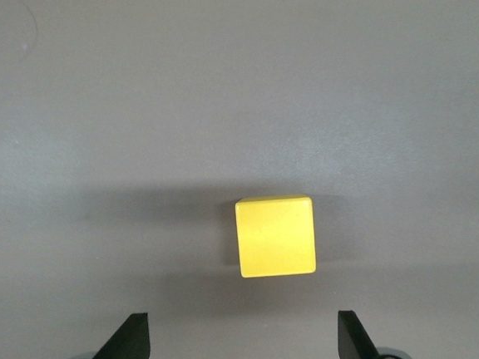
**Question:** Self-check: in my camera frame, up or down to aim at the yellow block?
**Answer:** up

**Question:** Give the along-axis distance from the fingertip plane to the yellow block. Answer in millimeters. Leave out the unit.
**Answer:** 41

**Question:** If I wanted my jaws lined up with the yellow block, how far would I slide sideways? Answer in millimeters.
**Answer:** 17 to the right

